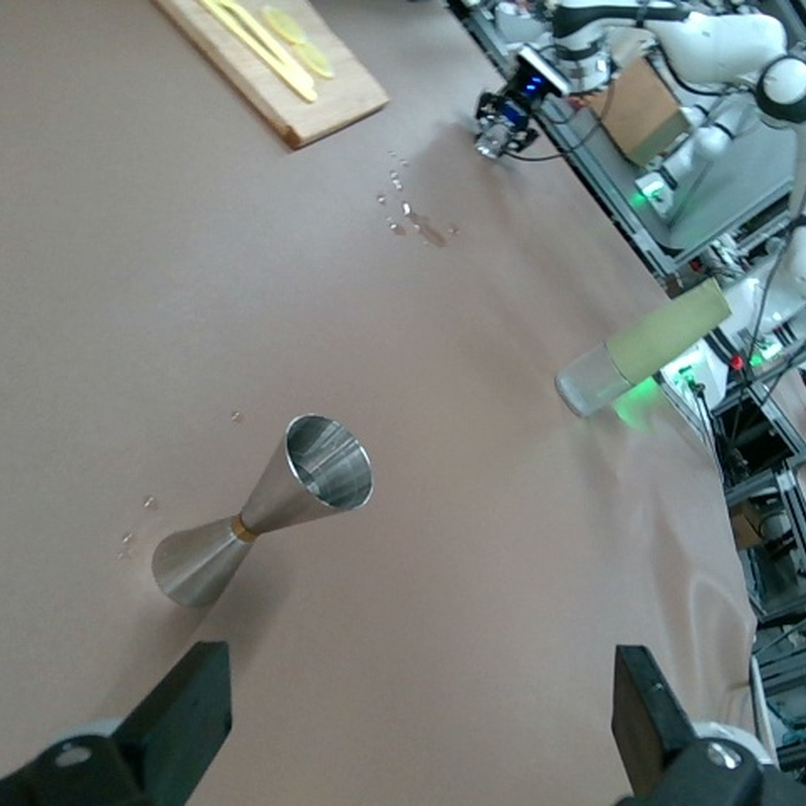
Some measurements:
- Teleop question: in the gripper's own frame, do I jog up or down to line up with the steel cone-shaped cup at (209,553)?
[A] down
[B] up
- A
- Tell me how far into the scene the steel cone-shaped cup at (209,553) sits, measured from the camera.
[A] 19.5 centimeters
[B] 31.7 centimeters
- B
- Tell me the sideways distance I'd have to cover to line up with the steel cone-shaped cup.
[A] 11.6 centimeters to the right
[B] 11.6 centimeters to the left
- B
